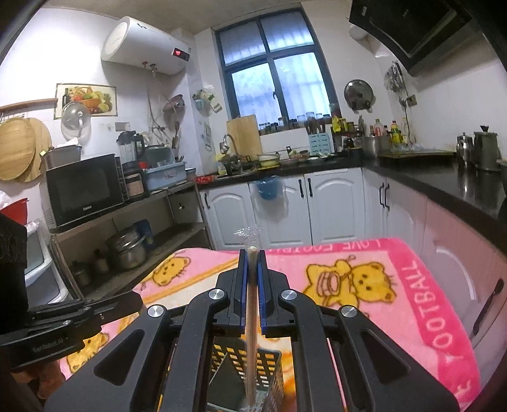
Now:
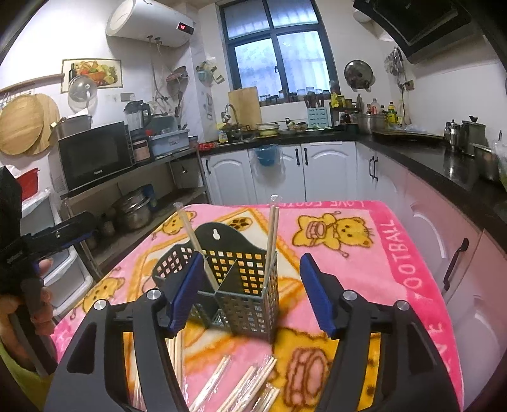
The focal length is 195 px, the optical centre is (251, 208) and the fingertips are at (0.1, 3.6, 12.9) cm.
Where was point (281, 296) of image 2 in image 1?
[286, 378]
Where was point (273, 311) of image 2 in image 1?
[277, 402]
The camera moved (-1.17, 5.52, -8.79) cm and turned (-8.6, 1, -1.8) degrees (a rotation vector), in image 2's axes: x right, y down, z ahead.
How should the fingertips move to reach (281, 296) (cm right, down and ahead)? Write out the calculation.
Same point in image 1: (286, 378)
Lens distortion: too large to triangulate
Depth by eye ≈ 32.0 cm
Right of the camera ≈ 5.4 cm
Down from the camera ≈ 15.7 cm
From the fingertips = (right, down, depth) − fingertips = (5.4, 15.7, 32.0) − (0.1, 3.6, 12.9) = (5.3, 12.1, 19.1) cm
Between the fingers? no
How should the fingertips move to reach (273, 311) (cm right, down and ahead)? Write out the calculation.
Same point in image 1: (277, 402)
Lens distortion: too large to triangulate
Depth by eye ≈ 25.0 cm
Right of the camera ≈ 3.1 cm
Down from the camera ≈ 14.8 cm
From the fingertips = (right, down, depth) − fingertips = (3.1, 14.8, 25.0) − (0.1, 3.6, 12.9) = (3.0, 11.2, 12.1) cm
Between the fingers? no
